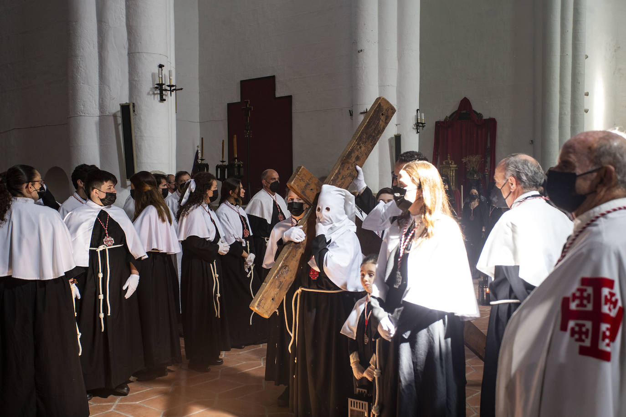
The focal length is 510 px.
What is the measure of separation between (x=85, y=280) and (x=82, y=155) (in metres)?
3.74

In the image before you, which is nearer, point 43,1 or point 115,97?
point 115,97

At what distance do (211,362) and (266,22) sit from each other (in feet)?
26.9

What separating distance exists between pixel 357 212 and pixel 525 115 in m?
10.2

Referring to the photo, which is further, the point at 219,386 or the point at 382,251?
the point at 219,386

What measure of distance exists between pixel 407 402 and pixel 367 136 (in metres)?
1.80

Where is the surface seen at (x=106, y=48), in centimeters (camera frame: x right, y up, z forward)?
(-307, 238, 759)

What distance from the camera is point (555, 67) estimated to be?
41.6 ft

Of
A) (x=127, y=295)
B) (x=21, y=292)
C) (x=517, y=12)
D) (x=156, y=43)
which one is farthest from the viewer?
(x=517, y=12)

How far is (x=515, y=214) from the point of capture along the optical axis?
3180 millimetres

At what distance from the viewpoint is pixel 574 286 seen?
5.43 feet

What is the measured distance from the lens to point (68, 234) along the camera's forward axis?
3.96 m

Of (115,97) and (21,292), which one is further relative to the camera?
(115,97)

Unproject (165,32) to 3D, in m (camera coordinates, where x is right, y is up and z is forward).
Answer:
(-2.22, 2.64, 7.67)

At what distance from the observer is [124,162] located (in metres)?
7.59

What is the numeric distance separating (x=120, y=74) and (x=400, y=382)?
6568 mm

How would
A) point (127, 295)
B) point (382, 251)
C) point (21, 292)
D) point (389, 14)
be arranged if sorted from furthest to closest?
point (389, 14), point (127, 295), point (21, 292), point (382, 251)

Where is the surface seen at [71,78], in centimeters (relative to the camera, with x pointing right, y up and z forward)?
(-363, 195, 769)

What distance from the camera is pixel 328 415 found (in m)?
3.71

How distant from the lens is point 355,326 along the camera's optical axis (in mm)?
3352

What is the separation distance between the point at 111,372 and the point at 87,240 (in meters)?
1.20

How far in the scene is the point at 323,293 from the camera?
3.81 meters

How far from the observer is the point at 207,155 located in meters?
12.5
